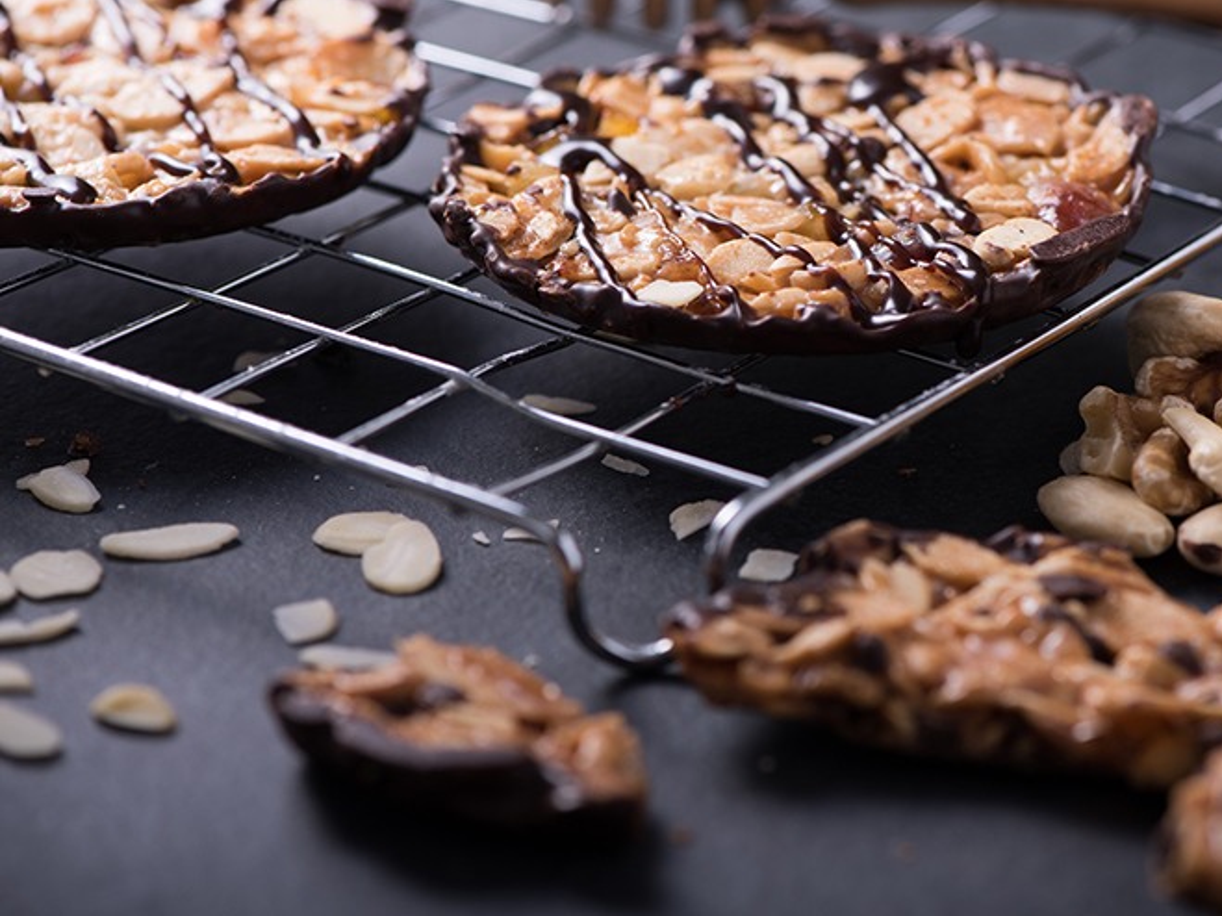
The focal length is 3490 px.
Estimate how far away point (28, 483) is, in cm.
41.5
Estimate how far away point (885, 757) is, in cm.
37.0
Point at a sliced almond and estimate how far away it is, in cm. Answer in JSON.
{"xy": [169, 542], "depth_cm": 40.3}
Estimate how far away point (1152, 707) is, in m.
0.356
